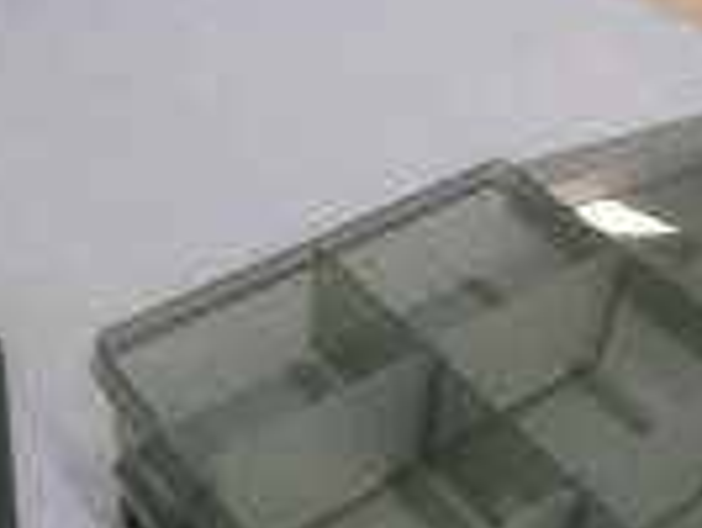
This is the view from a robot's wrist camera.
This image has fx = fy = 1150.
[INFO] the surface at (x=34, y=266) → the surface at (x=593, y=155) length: 0.18 m
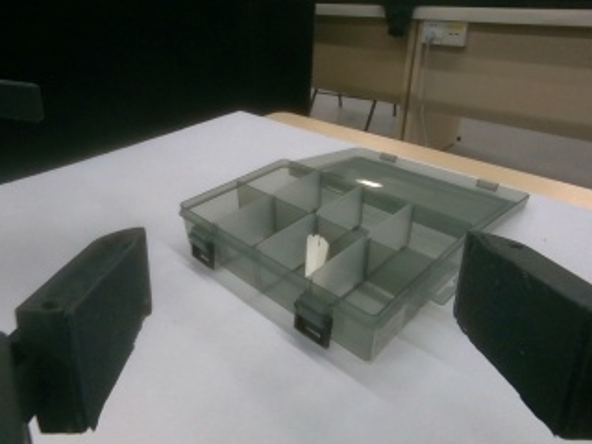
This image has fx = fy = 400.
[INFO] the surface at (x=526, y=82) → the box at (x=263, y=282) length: 1.54 m
